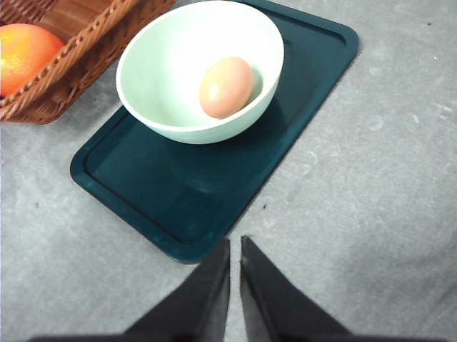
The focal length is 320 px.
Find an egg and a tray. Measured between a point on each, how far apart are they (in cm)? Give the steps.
Egg: at (227, 82), depth ≈ 25.9 cm
Tray: at (181, 194), depth ≈ 27.1 cm
Offset across the image ≈ 9.9 cm
Depth offset = 27.1 - 25.9 = 1.2 cm
Distance = √(offset across the image² + depth offset²) = √(9.9² + 1.2²) = 10.0 cm
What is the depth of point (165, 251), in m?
0.25
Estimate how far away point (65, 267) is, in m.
0.26
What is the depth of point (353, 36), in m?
0.31
